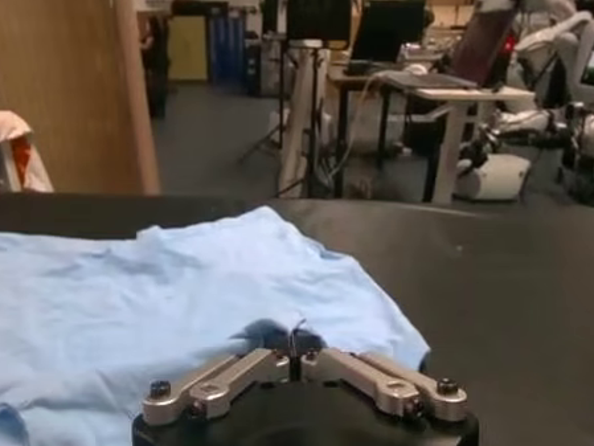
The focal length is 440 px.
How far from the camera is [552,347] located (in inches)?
12.90

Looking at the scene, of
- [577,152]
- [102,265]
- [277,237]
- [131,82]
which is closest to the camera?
[102,265]

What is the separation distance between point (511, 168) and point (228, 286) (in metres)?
2.681

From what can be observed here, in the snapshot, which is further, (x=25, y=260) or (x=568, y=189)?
(x=568, y=189)

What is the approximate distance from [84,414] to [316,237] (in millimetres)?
288

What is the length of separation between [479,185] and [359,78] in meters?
1.094

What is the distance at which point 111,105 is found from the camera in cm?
181.4

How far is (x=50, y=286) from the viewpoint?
1.219 feet

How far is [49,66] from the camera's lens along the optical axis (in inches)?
64.71

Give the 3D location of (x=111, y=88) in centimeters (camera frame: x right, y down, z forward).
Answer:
(-77.9, -56.6, 179.0)

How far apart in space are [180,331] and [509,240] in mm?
360

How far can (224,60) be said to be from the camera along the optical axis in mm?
6452

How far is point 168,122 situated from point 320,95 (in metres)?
2.853

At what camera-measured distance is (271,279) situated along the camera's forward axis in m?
0.388

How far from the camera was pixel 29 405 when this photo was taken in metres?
0.248

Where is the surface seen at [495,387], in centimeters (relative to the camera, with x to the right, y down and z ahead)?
(13.0, 10.8, 29.0)

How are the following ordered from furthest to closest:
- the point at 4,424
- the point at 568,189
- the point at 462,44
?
the point at 568,189 → the point at 462,44 → the point at 4,424

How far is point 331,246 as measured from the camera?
45.7 centimetres

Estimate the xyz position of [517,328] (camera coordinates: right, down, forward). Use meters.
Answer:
(0.172, 0.083, 0.347)

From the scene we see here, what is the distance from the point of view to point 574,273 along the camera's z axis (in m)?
0.425

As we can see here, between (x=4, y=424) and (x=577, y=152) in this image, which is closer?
(x=4, y=424)

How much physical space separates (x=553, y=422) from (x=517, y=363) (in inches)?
1.97

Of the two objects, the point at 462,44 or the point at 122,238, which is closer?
the point at 122,238
